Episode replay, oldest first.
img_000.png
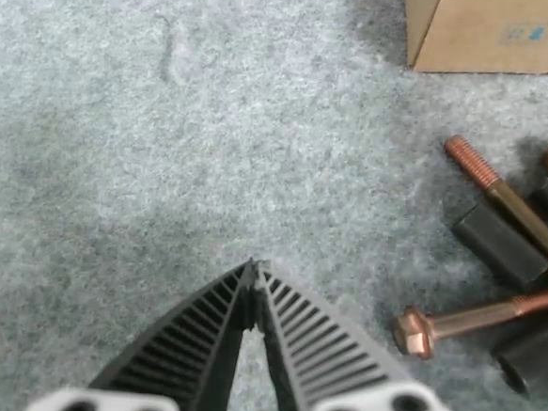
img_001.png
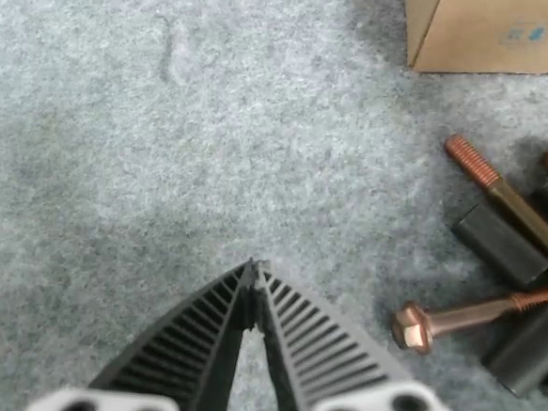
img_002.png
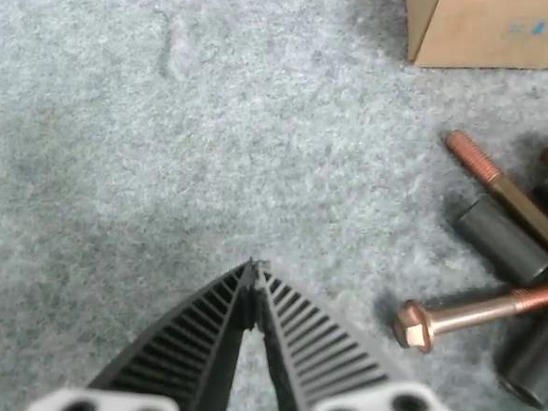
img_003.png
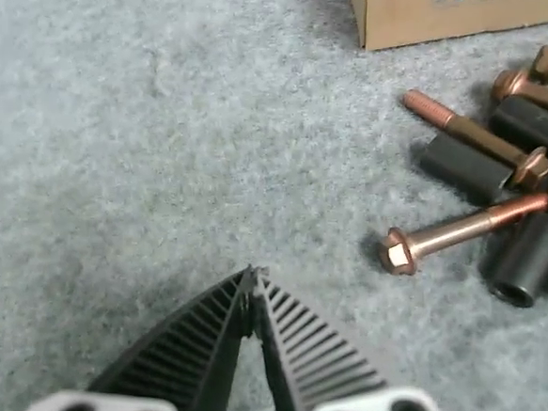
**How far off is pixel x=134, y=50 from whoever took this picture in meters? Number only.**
0.28

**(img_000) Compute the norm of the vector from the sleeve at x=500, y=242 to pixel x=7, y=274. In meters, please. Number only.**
0.21

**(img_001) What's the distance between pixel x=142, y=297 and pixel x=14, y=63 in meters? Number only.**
0.15

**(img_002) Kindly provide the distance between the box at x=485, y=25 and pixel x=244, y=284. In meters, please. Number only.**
0.15

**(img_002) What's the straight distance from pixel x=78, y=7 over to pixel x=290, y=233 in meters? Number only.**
0.18

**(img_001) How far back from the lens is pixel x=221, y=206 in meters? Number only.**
0.19

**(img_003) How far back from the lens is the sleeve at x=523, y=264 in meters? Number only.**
0.16

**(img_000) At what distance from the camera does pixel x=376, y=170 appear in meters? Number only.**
0.20

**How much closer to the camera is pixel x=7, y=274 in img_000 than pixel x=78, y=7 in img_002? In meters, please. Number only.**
0.05

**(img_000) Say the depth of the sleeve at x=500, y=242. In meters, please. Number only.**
0.17

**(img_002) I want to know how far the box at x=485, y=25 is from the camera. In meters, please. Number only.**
0.18

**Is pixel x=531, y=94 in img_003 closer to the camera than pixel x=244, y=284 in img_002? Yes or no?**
no

